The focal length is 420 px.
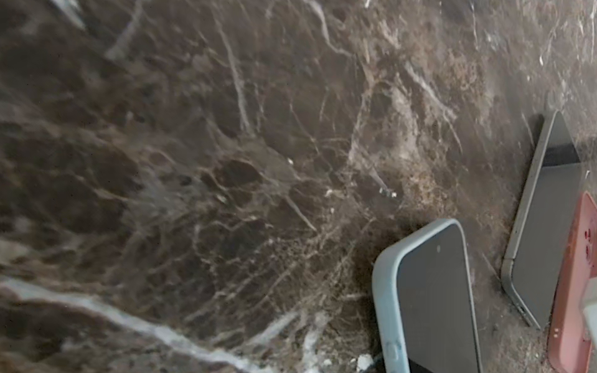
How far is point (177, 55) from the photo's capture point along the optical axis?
0.132 m

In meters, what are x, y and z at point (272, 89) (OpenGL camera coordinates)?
(-0.007, 0.030, -0.151)

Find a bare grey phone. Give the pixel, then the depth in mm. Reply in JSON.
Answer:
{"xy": [544, 231], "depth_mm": 277}

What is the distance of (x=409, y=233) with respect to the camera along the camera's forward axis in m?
0.192

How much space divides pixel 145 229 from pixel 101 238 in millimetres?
11

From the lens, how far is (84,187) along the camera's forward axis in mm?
113

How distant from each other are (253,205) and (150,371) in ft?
0.180

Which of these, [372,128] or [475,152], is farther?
[475,152]

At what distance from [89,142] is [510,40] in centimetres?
26.6

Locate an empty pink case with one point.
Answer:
(577, 283)

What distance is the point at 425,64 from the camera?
0.211 meters

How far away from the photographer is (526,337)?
0.879ft

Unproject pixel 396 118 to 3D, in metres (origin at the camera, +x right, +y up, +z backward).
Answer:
(0.046, 0.028, -0.192)

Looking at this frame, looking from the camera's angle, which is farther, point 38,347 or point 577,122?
point 577,122

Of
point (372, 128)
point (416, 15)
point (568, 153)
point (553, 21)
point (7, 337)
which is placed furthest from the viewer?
point (553, 21)

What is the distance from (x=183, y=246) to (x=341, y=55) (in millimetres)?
95

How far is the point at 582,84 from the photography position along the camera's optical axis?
373 millimetres

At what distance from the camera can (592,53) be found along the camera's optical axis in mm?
399

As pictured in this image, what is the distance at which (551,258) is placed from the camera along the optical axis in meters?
0.283
